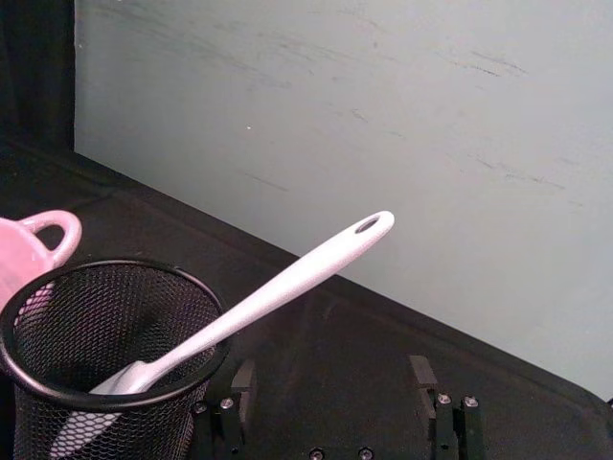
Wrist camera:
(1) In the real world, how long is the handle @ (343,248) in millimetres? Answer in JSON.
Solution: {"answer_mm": 123}
